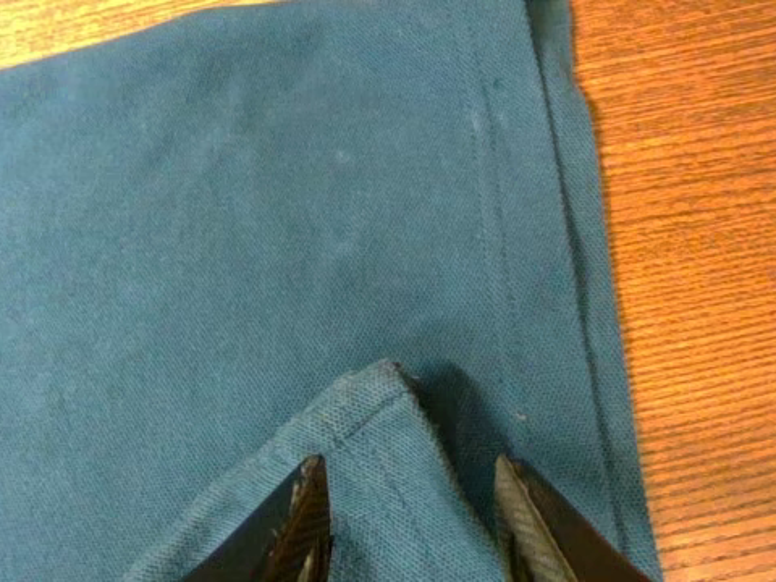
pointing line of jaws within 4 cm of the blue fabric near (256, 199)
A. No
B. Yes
A
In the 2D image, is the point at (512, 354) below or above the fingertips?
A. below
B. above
B
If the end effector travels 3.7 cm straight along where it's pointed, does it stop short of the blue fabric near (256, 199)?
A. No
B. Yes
B
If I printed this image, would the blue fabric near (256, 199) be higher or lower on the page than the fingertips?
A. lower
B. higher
B
